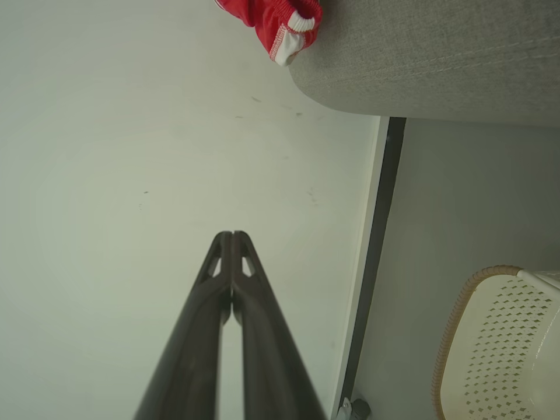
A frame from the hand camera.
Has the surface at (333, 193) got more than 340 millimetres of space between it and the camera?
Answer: Yes.
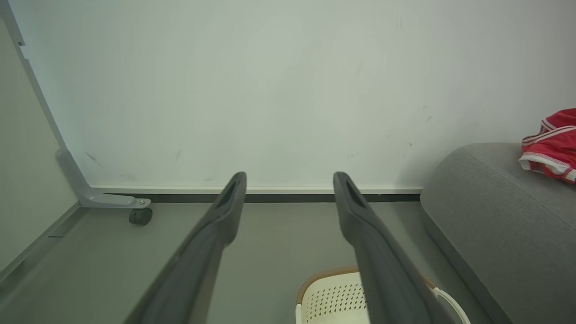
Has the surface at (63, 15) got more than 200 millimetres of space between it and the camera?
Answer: Yes.
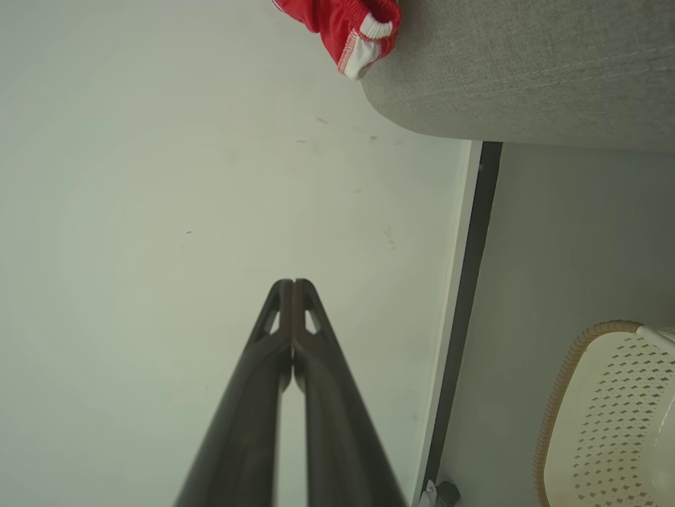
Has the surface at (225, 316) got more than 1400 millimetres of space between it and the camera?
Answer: No.
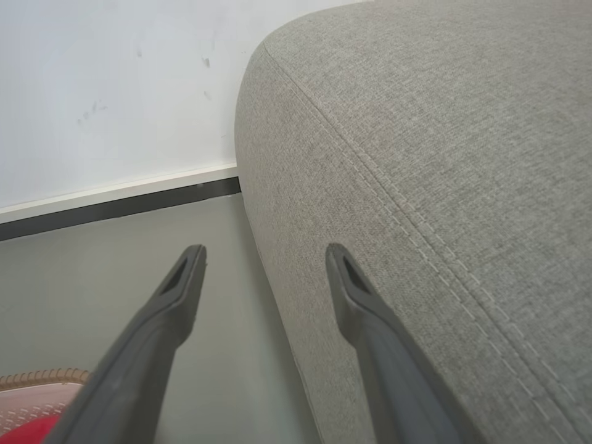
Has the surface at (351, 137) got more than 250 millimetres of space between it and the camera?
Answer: No.
